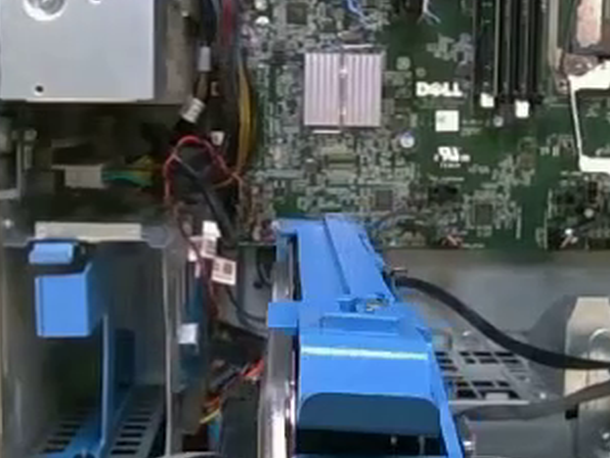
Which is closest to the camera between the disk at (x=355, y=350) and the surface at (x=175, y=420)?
The disk at (x=355, y=350).
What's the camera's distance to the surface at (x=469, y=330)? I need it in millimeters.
Somewhere near 499 mm.
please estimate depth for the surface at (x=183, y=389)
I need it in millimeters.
It's 373 mm away.
